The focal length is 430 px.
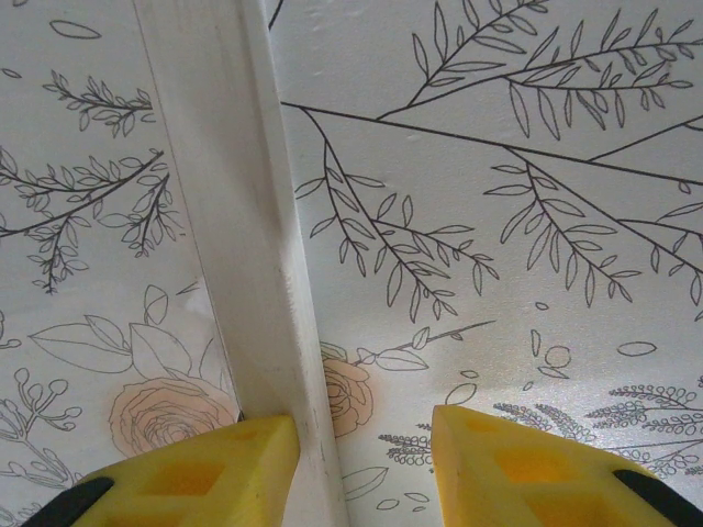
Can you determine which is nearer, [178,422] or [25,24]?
[25,24]

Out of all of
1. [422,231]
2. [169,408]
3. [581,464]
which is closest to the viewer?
[581,464]

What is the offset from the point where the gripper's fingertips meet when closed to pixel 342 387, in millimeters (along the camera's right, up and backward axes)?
(-4, 6, -10)

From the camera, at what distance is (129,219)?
0.300ft

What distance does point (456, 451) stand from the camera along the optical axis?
7.4cm

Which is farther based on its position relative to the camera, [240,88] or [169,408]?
[169,408]

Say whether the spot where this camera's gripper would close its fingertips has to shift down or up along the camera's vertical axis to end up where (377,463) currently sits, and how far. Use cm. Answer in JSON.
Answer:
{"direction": "down", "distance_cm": 1.7}

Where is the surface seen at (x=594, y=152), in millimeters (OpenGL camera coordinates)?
(44, 21, -79)

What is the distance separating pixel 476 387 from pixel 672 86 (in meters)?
0.071

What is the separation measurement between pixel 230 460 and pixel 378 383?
43 millimetres

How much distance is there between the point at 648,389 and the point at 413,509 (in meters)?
0.068

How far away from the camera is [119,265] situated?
0.096 m

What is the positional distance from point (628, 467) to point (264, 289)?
7.0 centimetres

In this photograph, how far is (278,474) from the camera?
0.269ft

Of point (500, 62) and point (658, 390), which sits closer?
point (500, 62)

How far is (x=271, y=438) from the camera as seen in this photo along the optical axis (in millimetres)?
78

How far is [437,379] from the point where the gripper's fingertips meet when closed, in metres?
0.021

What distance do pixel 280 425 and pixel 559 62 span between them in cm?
8.5

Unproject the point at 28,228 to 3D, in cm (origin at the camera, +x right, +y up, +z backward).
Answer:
(-7.3, 0.8, -9.4)

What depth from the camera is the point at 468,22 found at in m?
0.072

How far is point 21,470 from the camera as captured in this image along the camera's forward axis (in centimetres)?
12.5

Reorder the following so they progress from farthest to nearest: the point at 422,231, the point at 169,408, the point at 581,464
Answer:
the point at 169,408 → the point at 422,231 → the point at 581,464

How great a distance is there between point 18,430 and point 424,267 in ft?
0.398

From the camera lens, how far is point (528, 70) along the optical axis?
0.244ft

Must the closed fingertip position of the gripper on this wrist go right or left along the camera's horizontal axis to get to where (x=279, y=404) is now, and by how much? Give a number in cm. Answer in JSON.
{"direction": "left", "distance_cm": 1.8}

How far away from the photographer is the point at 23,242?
3.76 inches

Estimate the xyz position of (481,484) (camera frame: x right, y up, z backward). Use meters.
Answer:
(0.018, -0.032, -0.061)
